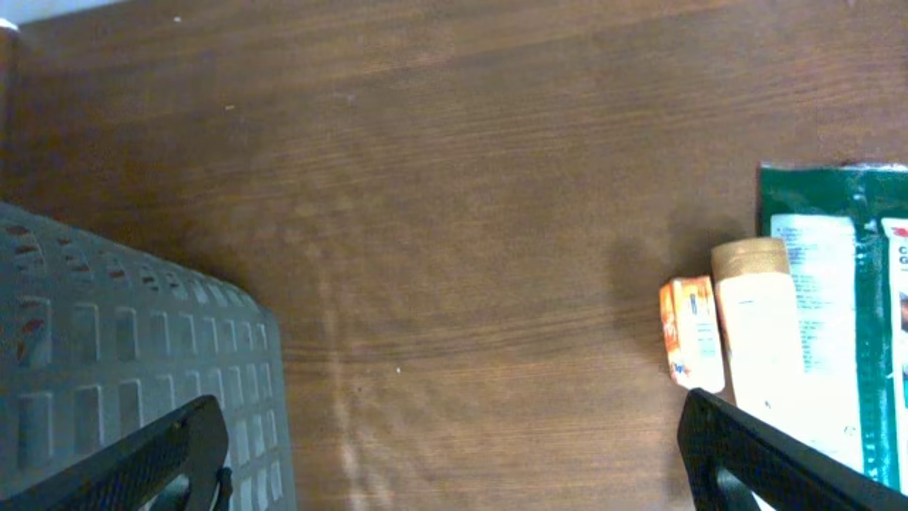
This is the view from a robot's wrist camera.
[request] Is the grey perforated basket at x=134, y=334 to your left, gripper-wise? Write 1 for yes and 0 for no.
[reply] 1
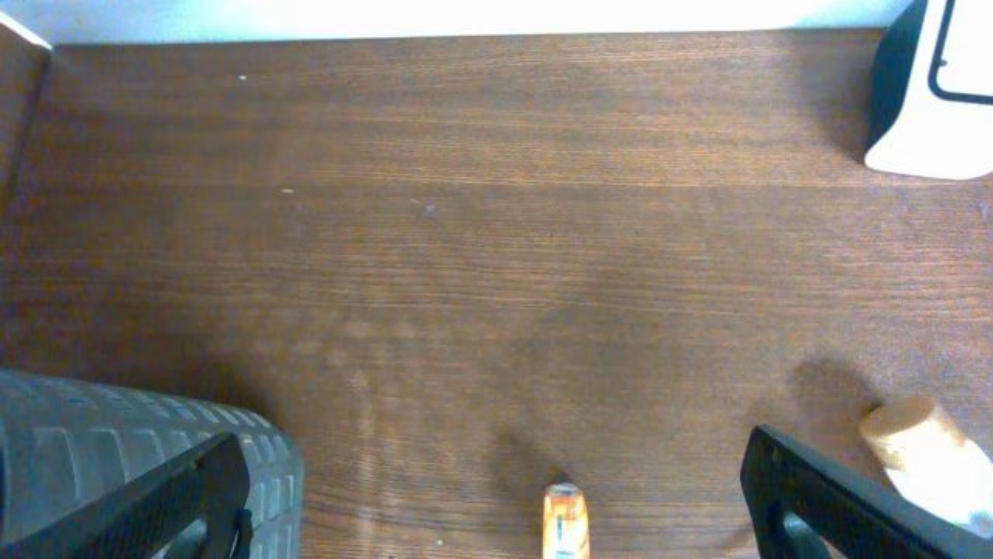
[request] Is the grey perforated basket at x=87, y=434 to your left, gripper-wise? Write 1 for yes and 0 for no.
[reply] 1
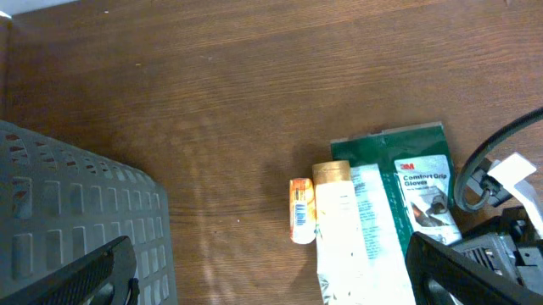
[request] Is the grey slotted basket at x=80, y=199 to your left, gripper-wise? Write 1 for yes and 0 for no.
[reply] 1
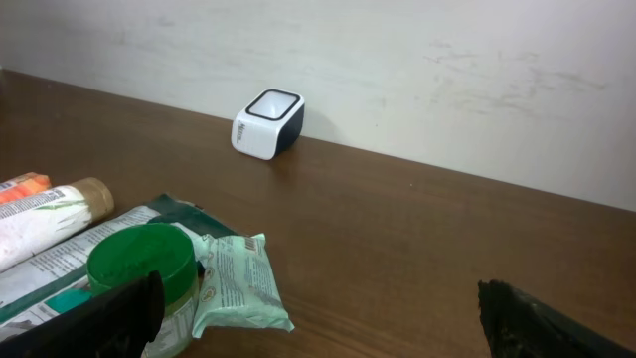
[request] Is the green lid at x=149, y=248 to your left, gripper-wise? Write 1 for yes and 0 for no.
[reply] 1
